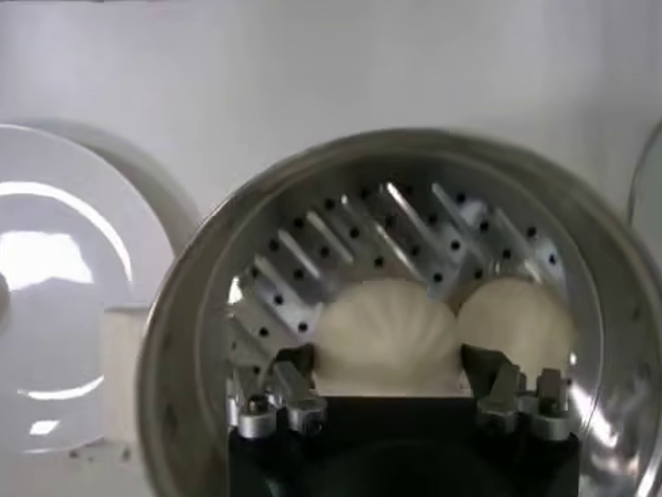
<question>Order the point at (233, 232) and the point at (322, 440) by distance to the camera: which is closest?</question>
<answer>Comparing how far the point at (233, 232) and the point at (322, 440) are from the camera, the nearer is the point at (322, 440).</answer>
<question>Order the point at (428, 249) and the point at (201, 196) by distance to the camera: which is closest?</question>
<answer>Comparing how far the point at (428, 249) and the point at (201, 196) are from the camera, the nearer is the point at (428, 249).</answer>
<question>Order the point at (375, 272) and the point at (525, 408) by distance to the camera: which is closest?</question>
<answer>Comparing how far the point at (375, 272) and the point at (525, 408) are from the camera, the nearer is the point at (525, 408).</answer>
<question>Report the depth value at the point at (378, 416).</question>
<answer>Judging by eye, the point at (378, 416) is 15.2 cm from the camera.</answer>
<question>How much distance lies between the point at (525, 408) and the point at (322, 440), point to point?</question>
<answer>Measured in 3D, the distance from the point at (525, 408) to the point at (322, 440) is 7.3 cm.</answer>
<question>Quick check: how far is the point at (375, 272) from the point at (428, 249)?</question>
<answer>Measured in 3D, the distance from the point at (375, 272) to the point at (428, 249) is 3.8 cm.</answer>
